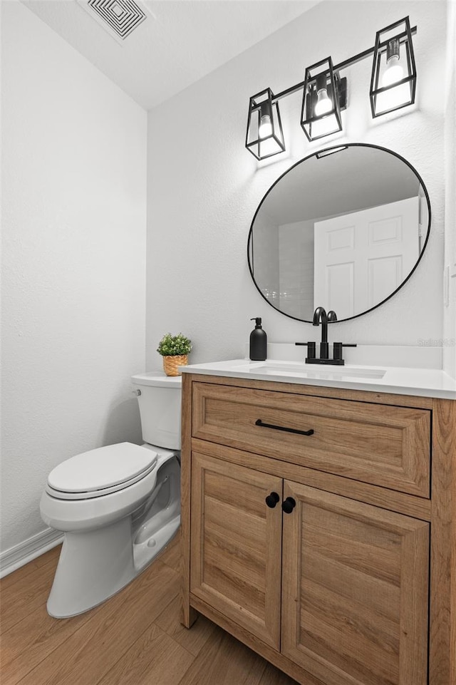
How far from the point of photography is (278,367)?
1.28 metres

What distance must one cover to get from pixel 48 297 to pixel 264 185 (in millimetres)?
1183

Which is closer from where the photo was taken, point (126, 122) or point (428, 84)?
point (428, 84)

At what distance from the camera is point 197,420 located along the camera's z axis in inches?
42.3

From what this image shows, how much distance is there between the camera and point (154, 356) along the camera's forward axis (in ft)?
6.69

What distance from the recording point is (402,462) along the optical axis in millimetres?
702

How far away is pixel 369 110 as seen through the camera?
127cm

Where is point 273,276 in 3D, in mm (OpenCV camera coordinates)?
(213, -308, 1508)

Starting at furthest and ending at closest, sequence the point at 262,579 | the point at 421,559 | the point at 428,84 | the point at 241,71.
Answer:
the point at 241,71 > the point at 428,84 > the point at 262,579 > the point at 421,559

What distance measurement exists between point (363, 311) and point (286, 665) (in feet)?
3.77

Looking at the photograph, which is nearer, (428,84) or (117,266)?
(428,84)

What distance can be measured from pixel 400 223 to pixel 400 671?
4.26 ft

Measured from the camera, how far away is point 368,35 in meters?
1.28

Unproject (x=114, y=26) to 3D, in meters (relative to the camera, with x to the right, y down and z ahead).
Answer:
(-0.54, -1.51, 1.53)

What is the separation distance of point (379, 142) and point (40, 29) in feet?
5.40

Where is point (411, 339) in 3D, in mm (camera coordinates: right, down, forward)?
(676, -10, 1181)

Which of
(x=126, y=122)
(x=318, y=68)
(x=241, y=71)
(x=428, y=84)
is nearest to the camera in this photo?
(x=428, y=84)

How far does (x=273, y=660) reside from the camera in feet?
2.95

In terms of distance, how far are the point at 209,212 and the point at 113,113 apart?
2.77ft

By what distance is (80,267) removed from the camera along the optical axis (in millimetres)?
1703

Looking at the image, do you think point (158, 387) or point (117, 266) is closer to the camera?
point (158, 387)

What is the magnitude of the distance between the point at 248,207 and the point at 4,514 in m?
1.80

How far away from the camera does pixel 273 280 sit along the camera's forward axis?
1507 mm
